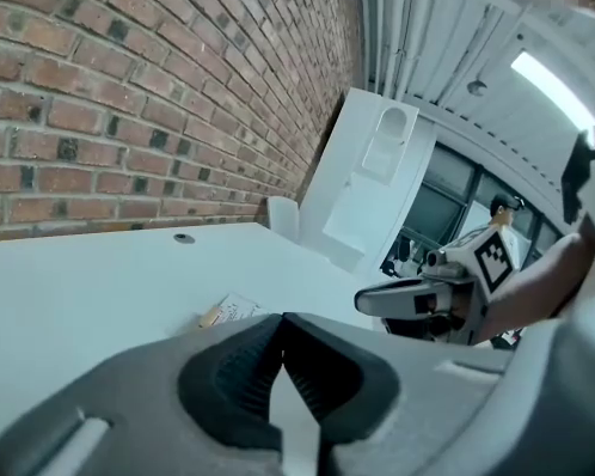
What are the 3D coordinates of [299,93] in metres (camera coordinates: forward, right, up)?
(0.721, 0.020, 0.691)

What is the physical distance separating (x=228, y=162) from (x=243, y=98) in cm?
22.0

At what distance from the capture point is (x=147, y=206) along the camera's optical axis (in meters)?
0.371

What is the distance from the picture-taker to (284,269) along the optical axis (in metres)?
0.550

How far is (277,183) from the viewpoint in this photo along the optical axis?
1.004 m

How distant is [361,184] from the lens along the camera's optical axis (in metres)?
2.371

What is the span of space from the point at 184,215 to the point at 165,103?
33.1 cm

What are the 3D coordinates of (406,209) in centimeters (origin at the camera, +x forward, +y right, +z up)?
(228.5, 150.4, 36.8)

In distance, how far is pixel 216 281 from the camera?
1.155 feet

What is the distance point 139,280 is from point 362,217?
8.222 ft

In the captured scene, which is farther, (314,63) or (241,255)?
(314,63)

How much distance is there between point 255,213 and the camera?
925 mm

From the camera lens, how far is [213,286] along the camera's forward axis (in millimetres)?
334

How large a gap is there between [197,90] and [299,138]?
2.337 feet

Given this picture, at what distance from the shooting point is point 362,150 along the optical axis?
3.904 ft

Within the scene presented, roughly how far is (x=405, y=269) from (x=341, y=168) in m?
2.276

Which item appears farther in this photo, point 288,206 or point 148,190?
point 288,206

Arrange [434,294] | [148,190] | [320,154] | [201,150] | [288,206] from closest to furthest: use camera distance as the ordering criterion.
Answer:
[434,294] → [148,190] → [201,150] → [288,206] → [320,154]

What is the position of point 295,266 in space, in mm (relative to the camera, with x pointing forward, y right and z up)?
(611, -6, -96)

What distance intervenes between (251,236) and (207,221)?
179 millimetres

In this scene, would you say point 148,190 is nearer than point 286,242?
Yes

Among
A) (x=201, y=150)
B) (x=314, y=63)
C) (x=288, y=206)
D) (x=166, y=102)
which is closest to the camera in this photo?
(x=166, y=102)

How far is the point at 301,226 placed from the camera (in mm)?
1373
